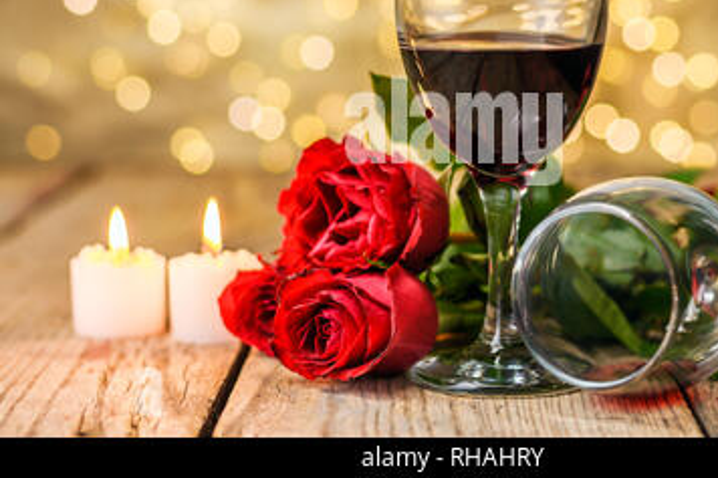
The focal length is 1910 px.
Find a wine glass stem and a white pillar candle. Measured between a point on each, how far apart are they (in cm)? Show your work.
Wine glass stem: at (501, 261), depth ≈ 73.8 cm
White pillar candle: at (204, 285), depth ≈ 78.5 cm
Gap across the image ≈ 12.1 cm
Depth gap = 78.5 - 73.8 = 4.7 cm
Straight-line distance = √(gap across the image² + depth gap²) = √(12.1² + 4.7²) = 13.0 cm
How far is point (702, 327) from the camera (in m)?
0.694
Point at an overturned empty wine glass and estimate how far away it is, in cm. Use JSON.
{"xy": [678, 277], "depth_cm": 65.9}
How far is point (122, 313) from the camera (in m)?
0.796
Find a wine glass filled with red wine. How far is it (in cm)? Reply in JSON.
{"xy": [501, 73], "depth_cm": 69.2}
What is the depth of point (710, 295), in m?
0.694
